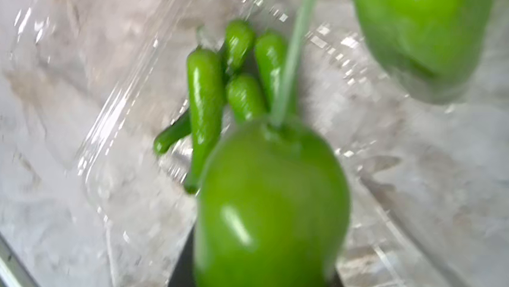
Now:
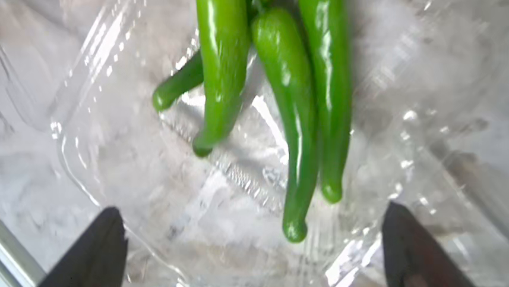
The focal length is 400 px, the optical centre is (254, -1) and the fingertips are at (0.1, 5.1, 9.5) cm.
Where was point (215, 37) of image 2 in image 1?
[198, 94]
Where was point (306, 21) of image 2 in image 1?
[264, 83]
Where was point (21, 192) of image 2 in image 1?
[41, 235]
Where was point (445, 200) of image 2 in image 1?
[374, 223]
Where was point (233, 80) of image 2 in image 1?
[212, 127]
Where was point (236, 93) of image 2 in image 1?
[214, 138]
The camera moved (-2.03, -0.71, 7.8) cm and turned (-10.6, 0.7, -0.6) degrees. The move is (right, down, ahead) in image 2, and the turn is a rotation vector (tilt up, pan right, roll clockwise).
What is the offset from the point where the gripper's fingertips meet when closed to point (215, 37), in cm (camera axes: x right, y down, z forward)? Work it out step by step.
In image 1: (198, 94)
Lens distortion: small
With the camera's turn undone = (198, 94) rotated by (10.6, -0.7, 0.6) degrees = (194, 18)
Disparity in x = 194 − 215 = -21 px
Pixels from centre = 194 − 254 = -60 px
Depth = (focal length × move right − pixels from centre × move ahead) ÷ disparity = (400 × (-2.03) − (-60) × 7.8) ÷ (-21) = (-812 − (-468)) ÷ (-21) = -344 ÷ (-21) = 16.4 cm
Right of the camera = (x − centre x) × depth ÷ focal length = (215 − 254) × 16.4 ÷ 400 = -1.6 cm
Down from the camera = (y − centre y) × depth ÷ focal length = (37 − (-1)) × 16.4 ÷ 400 = 1.6 cm
Offset = (right, down, depth) − fingertips = (-1.6, 1.6, 16.4) − (0.1, 5.1, 9.5) = (-1.7, -3.5, 6.9) cm
Between the fingers? no
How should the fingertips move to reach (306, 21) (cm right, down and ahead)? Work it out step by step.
In image 1: (264, 83)
Lens distortion: small
With the camera's turn undone = (264, 83) rotated by (10.6, -0.7, 0.6) degrees = (258, 8)
Disparity in x = 258 − 306 = -48 px
Pixels from centre = 258 − 254 = 4 px
Depth = (focal length × move right − pixels from centre × move ahead) ÷ disparity = (400 × (-2.03) − 4 × 7.8) ÷ (-48) = (-812 − 31.2) ÷ (-48) = -843.2 ÷ (-48) = 17.6 cm
Right of the camera = (x − centre x) × depth ÷ focal length = (306 − 254) × 17.6 ÷ 400 = 2.3 cm
Down from the camera = (y − centre y) × depth ÷ focal length = (21 − (-1)) × 17.6 ÷ 400 = 1.0 cm
Offset = (right, down, depth) − fingertips = (2.3, 1.0, 17.6) − (0.1, 5.1, 9.5) = (2.2, -4.1, 8.1) cm
Between the fingers? no
